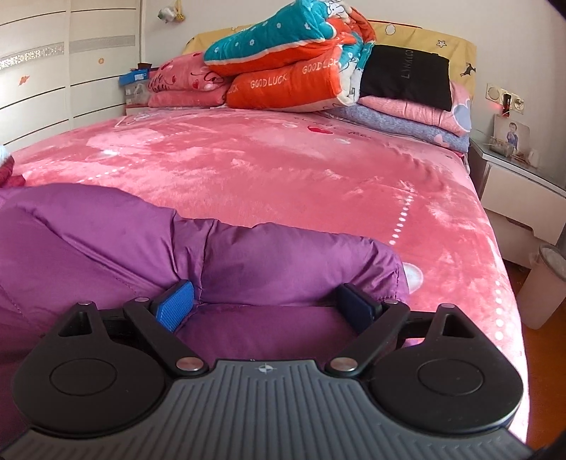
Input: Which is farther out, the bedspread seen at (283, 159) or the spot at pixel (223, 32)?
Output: the spot at pixel (223, 32)
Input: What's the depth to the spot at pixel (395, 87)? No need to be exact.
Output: 816 millimeters
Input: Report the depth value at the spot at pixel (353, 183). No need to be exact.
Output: 419 millimeters
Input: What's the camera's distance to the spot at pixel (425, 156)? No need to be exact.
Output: 643 millimeters
